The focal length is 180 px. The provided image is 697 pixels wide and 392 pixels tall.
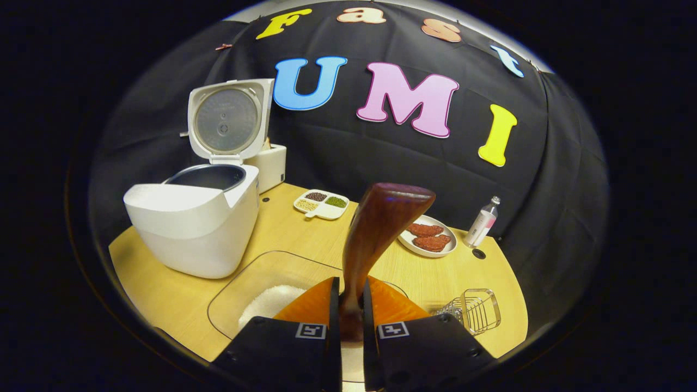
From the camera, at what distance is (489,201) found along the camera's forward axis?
59.3 cm

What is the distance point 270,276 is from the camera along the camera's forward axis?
0.275 metres

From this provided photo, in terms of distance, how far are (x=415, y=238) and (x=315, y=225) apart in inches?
10.94

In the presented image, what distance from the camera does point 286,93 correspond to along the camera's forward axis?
0.572m

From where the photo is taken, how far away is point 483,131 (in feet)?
1.593

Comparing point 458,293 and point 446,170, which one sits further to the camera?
point 446,170

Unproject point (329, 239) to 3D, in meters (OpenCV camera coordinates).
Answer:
(-0.046, 0.108, 0.416)

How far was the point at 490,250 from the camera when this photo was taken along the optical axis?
1.393ft

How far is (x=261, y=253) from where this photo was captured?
0.322m

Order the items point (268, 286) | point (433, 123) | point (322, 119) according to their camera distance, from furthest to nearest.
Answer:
point (322, 119) > point (433, 123) > point (268, 286)

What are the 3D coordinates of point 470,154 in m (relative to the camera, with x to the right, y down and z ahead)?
(0.479, -0.203, 0.543)

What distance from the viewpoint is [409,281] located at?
31.4 centimetres

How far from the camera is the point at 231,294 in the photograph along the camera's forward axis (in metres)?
0.206

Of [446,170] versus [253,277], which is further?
[446,170]

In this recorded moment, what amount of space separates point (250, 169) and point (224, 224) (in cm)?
21.3

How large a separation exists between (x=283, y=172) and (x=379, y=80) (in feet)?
1.820

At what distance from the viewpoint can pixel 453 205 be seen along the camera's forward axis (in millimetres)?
644

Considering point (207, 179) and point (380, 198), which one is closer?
point (380, 198)

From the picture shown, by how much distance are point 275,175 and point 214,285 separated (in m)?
0.479

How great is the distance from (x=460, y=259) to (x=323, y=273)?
1.213ft

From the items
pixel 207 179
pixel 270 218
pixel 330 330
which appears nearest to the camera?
pixel 330 330

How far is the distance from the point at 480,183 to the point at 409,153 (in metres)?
0.345

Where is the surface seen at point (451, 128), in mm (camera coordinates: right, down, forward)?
(386, -306, 522)
